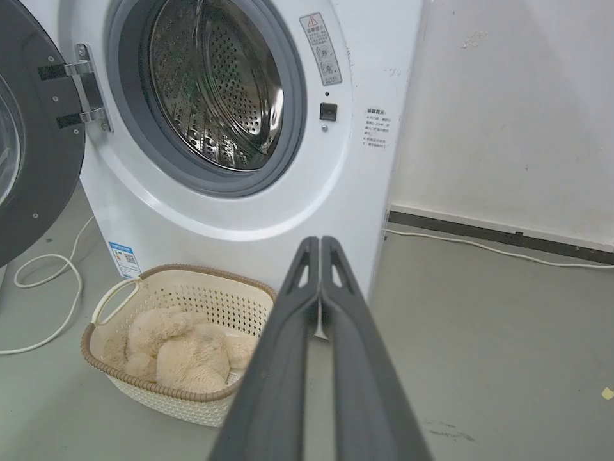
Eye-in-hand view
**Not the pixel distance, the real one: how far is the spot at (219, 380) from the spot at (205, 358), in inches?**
1.7 in

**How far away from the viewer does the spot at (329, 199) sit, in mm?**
461 mm

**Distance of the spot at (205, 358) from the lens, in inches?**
20.9 in

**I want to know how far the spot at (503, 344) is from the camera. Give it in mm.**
681 mm

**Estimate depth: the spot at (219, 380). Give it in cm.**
51.0 cm

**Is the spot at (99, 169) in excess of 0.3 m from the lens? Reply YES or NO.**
YES

